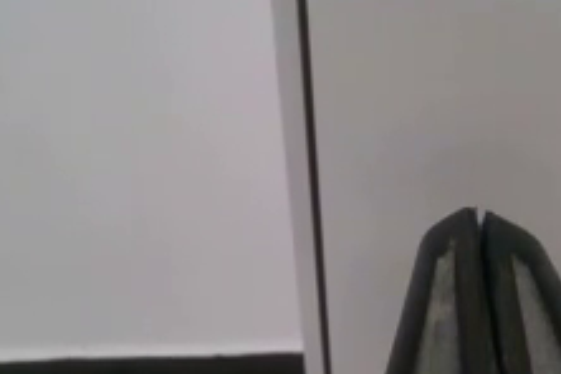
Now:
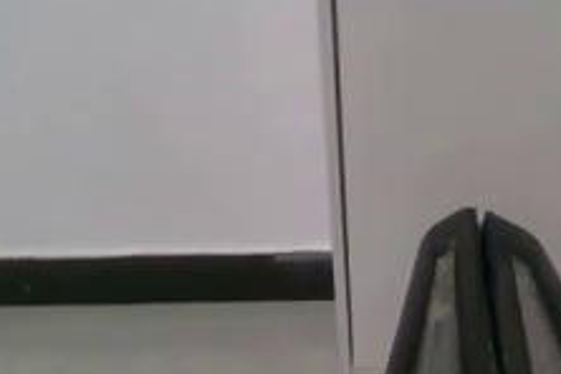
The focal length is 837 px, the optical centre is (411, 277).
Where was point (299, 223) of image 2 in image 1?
[271, 318]
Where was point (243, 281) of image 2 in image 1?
out of view
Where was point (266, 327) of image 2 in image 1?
out of view
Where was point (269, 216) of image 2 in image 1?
[231, 310]
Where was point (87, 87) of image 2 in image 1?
out of view
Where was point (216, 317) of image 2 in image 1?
out of view
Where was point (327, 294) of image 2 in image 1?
out of view
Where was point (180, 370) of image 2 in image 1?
out of view
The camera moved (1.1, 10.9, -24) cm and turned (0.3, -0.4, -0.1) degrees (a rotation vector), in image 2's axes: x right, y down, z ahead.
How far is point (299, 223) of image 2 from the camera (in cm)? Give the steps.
Match in image 1: (271, 318)
Lens distortion: small
With the camera's turn undone = (271, 318) rotated by (-0.3, 0.4, 0.1) degrees = (277, 322)
Shift in y = 322 - 223 = 99 px
Pixels from centre = 322 - 277 = 45 px
Depth = (focal length · move down - pixels from centre · move ahead) / shift = (837 · 10.9 - 45 · (-24)) / 99 = (9123.3 - (-1080)) / 99 = 10203.3 / 99 = 103.1 cm
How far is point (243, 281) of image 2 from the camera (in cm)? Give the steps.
Match in image 1: out of view, so can't triangulate
Depth by eye ≈ 106.0 cm
